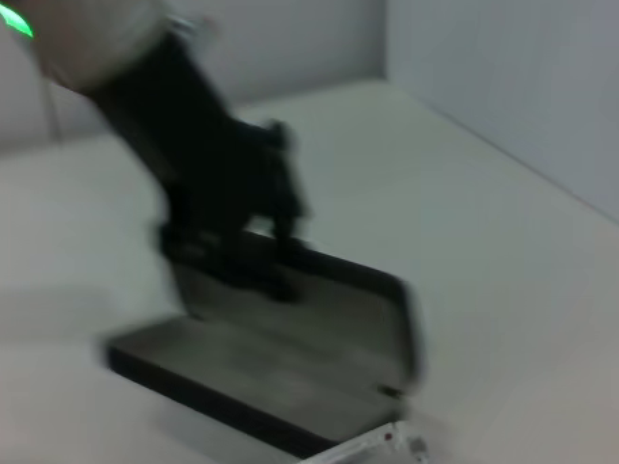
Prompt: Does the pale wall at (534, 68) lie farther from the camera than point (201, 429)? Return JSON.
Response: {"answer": true}

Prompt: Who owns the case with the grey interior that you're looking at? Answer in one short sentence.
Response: I can't tell who owns it from this photo.

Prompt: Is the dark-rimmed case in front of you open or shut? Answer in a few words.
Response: It is open.

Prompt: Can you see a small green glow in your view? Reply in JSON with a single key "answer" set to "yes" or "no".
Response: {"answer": "yes"}

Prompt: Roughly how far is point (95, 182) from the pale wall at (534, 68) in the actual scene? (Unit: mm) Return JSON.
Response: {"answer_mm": 394}

